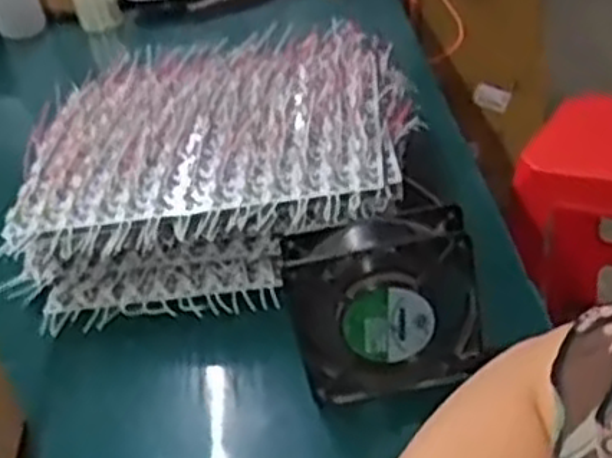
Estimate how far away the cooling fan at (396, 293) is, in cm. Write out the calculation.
Endpoints: (292, 328), (478, 286)
Real span ≈ 12.5 cm
Span in pixels = √((478 - 292)² + (328 - 286)²) = 191 px
Focal length ≈ 940 px
Distance from the camera = focal length · real span / span in pixels = 940 · 12.5 / 191 = 61.5 cm
